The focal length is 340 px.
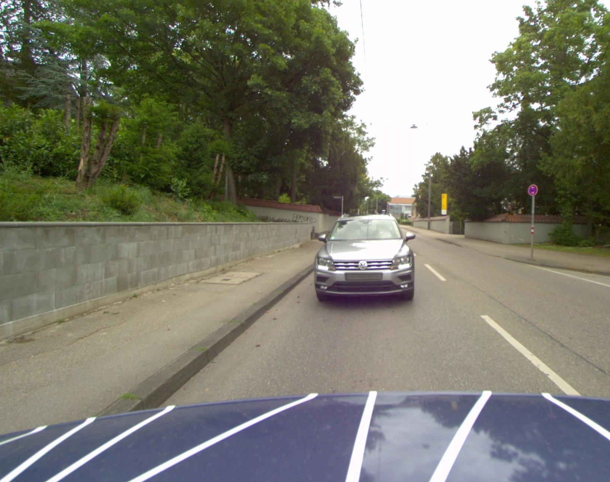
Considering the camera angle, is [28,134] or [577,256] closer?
[28,134]

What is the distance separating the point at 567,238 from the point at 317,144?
16.1m

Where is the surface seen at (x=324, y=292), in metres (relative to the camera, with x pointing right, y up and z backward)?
(0.39, -0.85, -5.73)

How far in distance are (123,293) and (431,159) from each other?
5945 centimetres

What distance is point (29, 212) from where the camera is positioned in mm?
6080

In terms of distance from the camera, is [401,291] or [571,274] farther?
[571,274]

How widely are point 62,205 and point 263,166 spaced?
11.9 metres

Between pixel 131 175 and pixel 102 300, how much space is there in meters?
6.11

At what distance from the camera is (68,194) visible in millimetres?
8700

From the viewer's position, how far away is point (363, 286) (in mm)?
5266

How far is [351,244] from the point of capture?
26.6ft

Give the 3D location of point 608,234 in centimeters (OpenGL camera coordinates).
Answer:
(1893, 34, -1767)

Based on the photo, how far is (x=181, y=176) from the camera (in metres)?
12.8

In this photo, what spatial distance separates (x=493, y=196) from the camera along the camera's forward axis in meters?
20.6

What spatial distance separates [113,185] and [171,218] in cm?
199

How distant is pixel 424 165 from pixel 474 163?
39867 mm

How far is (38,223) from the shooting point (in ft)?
22.0

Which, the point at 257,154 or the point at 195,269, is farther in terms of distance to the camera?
the point at 257,154

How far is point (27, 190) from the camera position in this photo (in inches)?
311

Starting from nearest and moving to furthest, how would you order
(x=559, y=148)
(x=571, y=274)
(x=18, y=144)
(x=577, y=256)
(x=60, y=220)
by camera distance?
(x=60, y=220) → (x=18, y=144) → (x=571, y=274) → (x=559, y=148) → (x=577, y=256)

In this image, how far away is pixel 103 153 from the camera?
881 centimetres

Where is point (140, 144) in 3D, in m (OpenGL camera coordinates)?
(-4.52, 2.80, -10.78)

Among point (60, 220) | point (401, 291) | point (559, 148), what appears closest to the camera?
point (401, 291)
